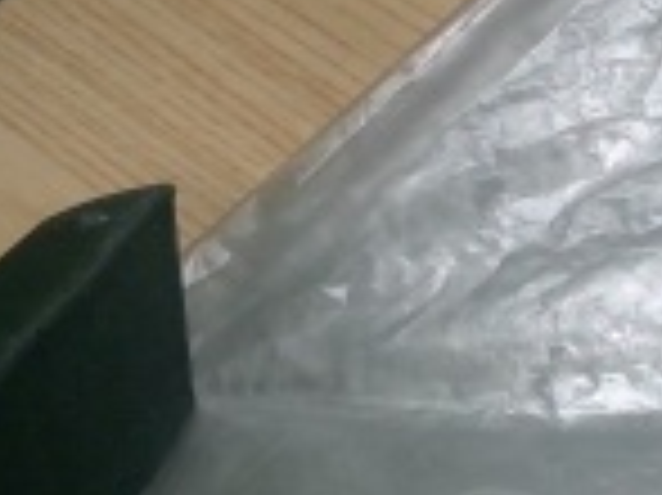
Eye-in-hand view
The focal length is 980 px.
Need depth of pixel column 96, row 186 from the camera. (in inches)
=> 4.6in.
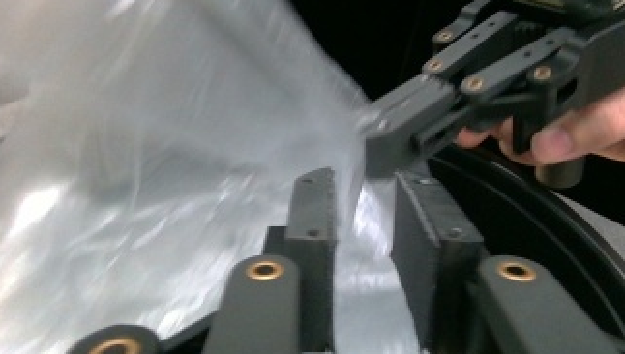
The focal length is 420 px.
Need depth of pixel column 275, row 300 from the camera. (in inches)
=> 2.4in.
